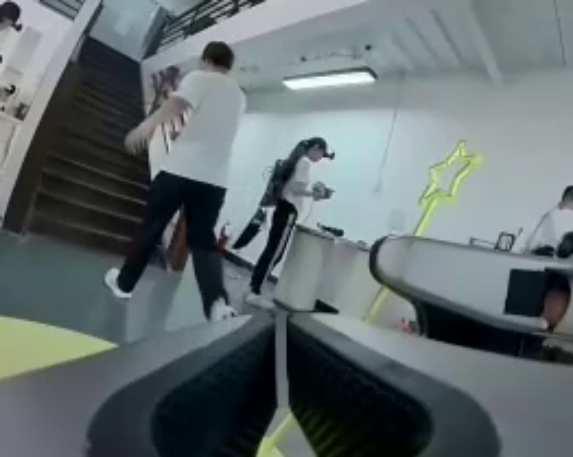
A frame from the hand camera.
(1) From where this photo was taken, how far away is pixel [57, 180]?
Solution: Maybe 2.373 m.
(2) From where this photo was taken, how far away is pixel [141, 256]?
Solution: Maybe 1.767 m.
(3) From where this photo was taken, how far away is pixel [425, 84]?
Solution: Maybe 2.759 m.
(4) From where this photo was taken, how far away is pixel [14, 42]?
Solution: Maybe 3.751 m.
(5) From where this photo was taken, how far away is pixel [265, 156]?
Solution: Maybe 4.030 m.
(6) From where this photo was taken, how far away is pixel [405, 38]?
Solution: Maybe 2.383 m.
